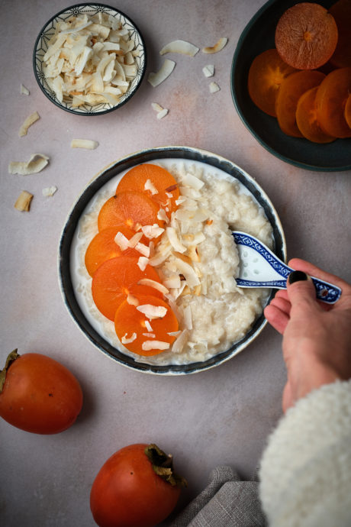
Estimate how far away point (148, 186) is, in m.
0.613
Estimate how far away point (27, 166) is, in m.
0.667
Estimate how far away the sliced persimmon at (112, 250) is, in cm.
59.9
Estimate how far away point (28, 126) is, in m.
0.670
